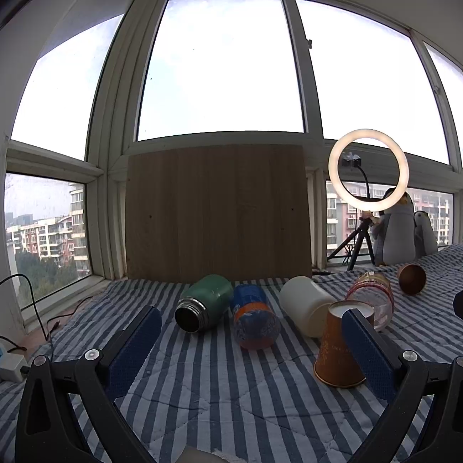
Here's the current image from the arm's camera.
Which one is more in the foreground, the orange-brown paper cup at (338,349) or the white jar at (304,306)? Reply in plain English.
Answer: Comparing how far the orange-brown paper cup at (338,349) and the white jar at (304,306) are from the camera, the nearer is the orange-brown paper cup.
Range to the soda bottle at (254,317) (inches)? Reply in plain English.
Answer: The soda bottle at (254,317) is at a depth of 10.8 inches.
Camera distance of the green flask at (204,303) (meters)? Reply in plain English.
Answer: From the viewpoint of this photo, the green flask at (204,303) is 0.323 meters away.
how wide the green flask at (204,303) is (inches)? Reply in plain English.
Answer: A grasp on the green flask at (204,303) requires a jaw opening of about 3.0 inches.
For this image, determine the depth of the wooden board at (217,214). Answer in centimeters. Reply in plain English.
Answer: From the viewpoint of this photo, the wooden board at (217,214) is 59.3 centimeters away.
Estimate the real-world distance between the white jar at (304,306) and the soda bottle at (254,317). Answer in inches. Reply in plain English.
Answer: The distance of the white jar at (304,306) from the soda bottle at (254,317) is about 2.9 inches.
